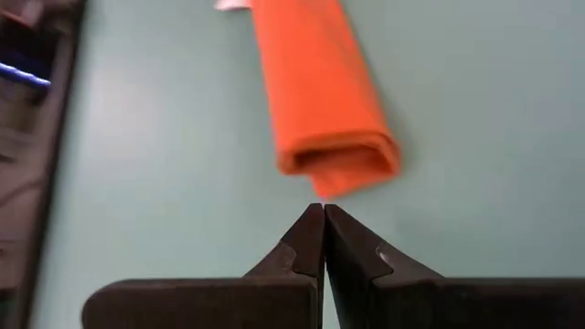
### Can you tell how far pixel (382, 272) is from the camera?
Estimated at 6.0 cm.

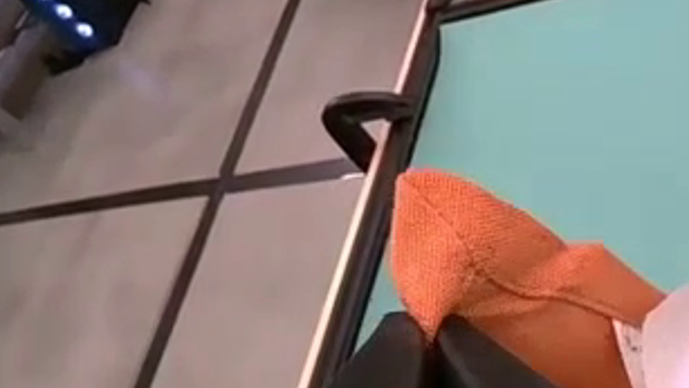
### Can you tell how far pixel (104, 142) is from the camera?
Estimated at 300.9 cm.

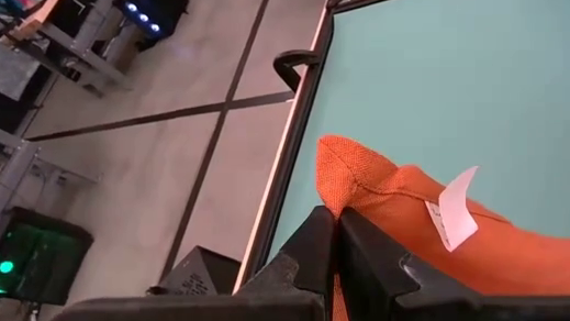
### Can you tell how far pixel (129, 21) is from the camera?
Estimated at 329.3 cm.

